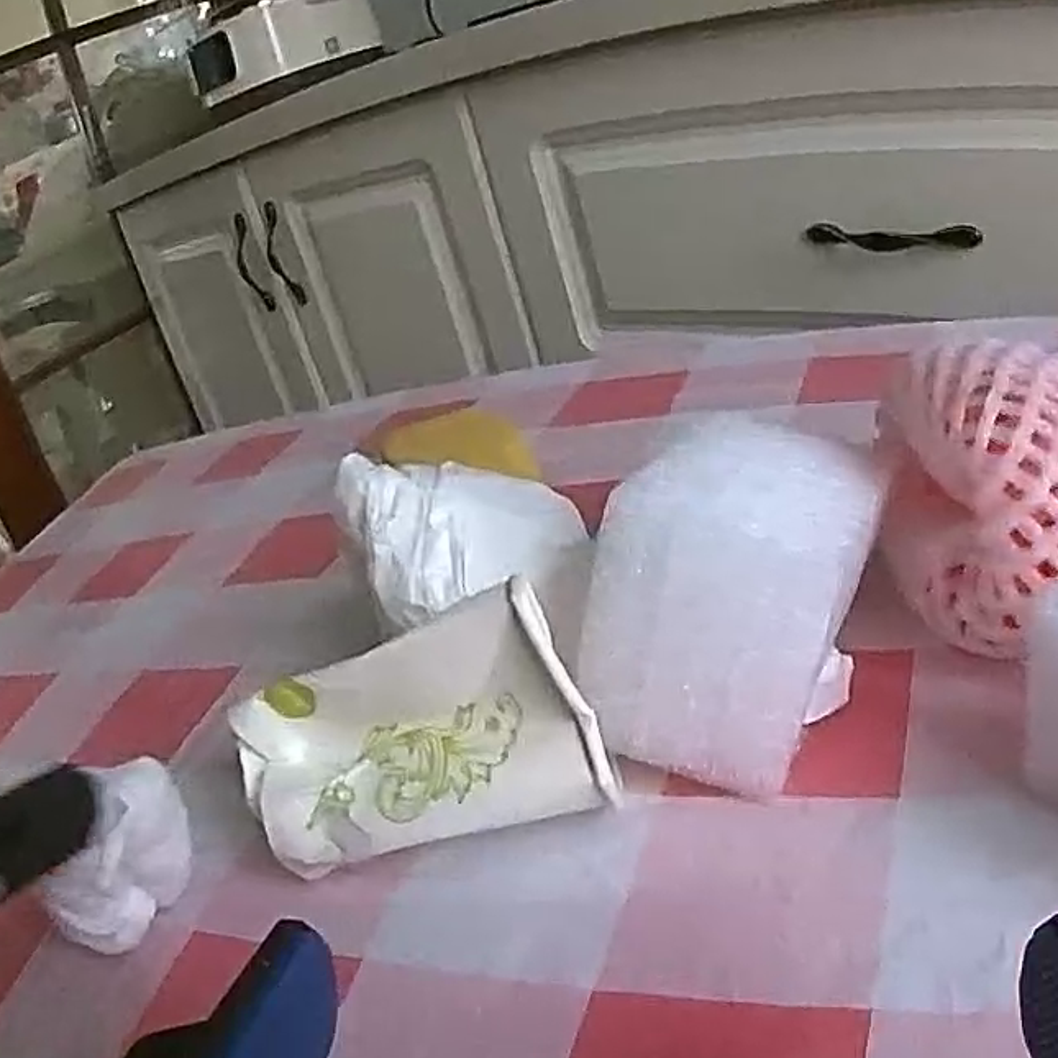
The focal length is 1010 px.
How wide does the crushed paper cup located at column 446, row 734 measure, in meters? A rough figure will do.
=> around 0.05 m
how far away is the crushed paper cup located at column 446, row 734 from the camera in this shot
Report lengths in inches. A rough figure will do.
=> around 9 in
